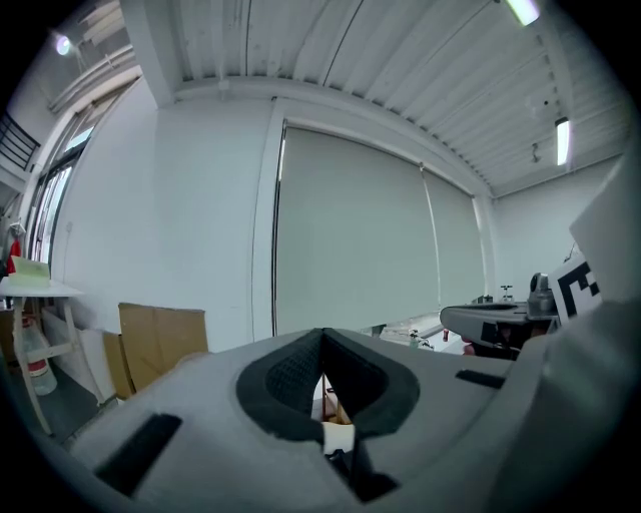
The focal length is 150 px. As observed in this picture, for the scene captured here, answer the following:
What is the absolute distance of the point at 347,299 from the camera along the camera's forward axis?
1.11 meters

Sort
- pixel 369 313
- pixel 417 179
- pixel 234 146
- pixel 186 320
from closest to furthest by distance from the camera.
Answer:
pixel 186 320, pixel 234 146, pixel 369 313, pixel 417 179

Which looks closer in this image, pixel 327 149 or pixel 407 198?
pixel 327 149

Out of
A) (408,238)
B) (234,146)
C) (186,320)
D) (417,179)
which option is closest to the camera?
(186,320)

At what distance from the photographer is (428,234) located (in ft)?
4.81

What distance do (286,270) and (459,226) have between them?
7.904ft

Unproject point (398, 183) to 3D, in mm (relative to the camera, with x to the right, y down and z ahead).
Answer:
(822, -774, 1422)

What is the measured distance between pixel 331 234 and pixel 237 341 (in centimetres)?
91.9

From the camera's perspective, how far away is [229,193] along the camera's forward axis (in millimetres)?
771

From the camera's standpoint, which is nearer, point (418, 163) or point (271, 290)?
point (271, 290)

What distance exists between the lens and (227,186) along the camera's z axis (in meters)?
0.77

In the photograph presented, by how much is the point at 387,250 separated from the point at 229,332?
1.29m

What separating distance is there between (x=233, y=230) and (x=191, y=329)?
1.899 feet

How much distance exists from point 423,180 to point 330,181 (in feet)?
4.32

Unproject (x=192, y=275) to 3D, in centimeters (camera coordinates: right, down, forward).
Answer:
(-68.0, 10.0, 65.8)

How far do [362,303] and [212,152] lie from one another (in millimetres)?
1532

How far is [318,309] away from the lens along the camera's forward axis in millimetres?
1042

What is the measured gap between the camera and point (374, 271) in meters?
1.20

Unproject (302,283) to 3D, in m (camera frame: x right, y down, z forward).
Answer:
(-0.126, 0.187, 1.033)

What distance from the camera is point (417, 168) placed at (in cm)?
158.3

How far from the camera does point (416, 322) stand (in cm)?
144.7

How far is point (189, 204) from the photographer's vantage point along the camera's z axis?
0.69 metres

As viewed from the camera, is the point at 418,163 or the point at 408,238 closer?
the point at 408,238
